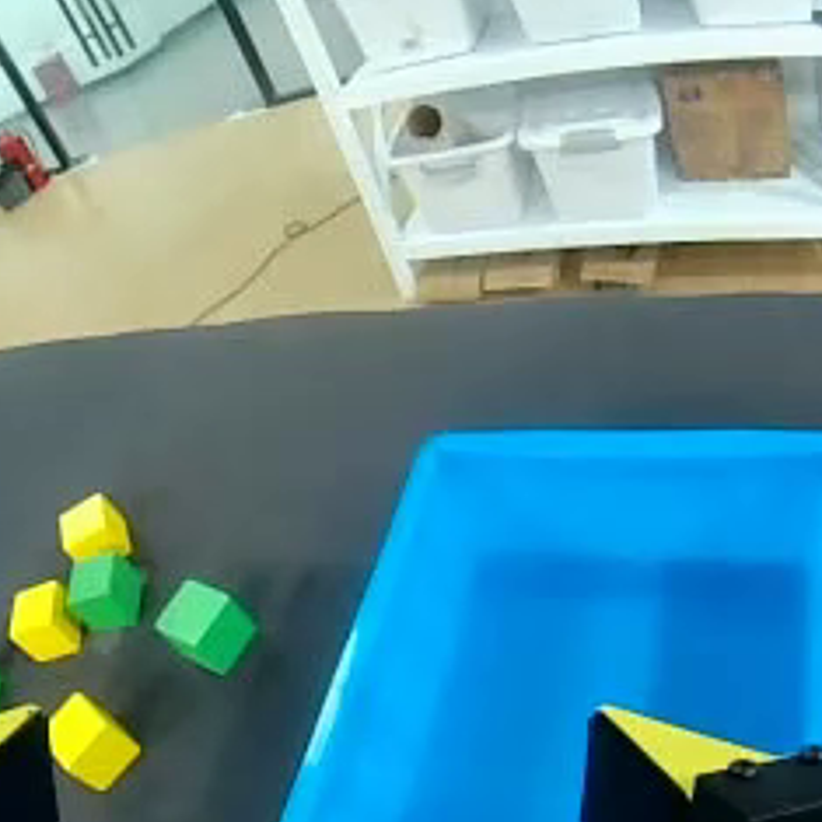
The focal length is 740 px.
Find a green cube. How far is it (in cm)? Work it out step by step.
Location: (201, 617)
Edges: (172, 602), (244, 651)
Size in the image = sqrt((244 - 172)**2 + (651 - 602)**2) = 87 px
True size ~ 4.1 cm
Depth = focal length * true size / size in the image = 740 * 4.1 / 87 = 34.9 cm
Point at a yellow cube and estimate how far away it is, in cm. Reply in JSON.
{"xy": [92, 746], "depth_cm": 30.6}
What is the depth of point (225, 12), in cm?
296.7
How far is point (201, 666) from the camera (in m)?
0.352
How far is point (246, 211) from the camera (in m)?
2.573
